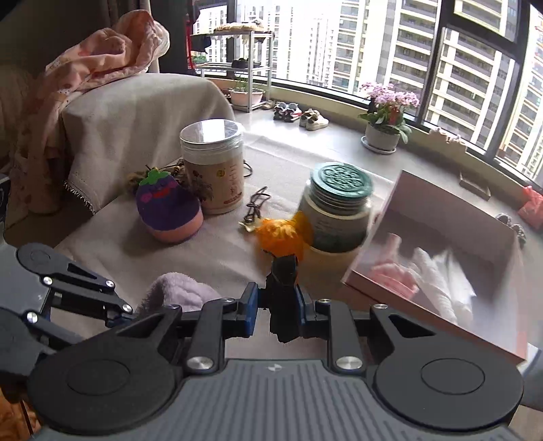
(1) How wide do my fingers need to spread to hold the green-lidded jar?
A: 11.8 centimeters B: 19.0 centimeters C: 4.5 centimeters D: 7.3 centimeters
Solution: D
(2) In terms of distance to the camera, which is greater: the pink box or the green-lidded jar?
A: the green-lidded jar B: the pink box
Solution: B
